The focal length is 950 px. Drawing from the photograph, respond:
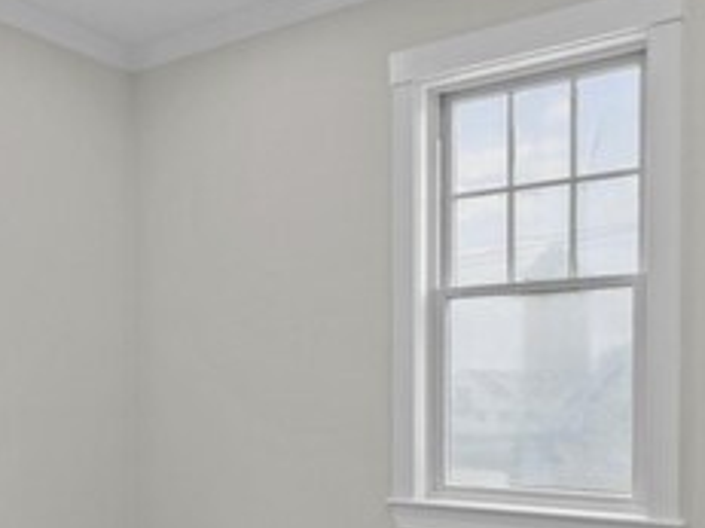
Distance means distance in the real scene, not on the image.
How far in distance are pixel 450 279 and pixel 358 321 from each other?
0.39 metres

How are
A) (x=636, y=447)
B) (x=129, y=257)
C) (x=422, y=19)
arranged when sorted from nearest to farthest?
(x=636, y=447), (x=422, y=19), (x=129, y=257)

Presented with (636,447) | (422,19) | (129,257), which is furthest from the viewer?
(129,257)

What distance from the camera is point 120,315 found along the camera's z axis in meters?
4.26

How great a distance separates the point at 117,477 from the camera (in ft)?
13.7

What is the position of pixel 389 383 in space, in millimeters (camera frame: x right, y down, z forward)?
(133, 450, 3514)

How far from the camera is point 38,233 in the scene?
154 inches

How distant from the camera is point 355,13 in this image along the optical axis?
3759 millimetres

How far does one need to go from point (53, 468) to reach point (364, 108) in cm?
194

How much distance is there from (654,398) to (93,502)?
2.42m

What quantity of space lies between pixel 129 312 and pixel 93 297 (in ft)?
0.73

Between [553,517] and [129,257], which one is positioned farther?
[129,257]

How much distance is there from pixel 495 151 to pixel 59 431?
6.93 feet

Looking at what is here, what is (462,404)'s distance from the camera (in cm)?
343

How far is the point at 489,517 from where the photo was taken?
3.20m

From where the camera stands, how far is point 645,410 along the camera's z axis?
9.83 feet

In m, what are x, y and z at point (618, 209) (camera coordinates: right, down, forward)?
(0.86, -0.17, 3.17)

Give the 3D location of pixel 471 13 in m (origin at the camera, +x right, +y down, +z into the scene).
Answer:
(0.41, -0.86, 3.47)

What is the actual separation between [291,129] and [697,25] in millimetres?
1564

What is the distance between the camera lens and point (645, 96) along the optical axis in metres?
3.09

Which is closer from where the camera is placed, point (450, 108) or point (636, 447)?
point (636, 447)

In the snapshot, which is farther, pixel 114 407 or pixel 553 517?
pixel 114 407

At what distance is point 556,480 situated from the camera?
10.4 ft
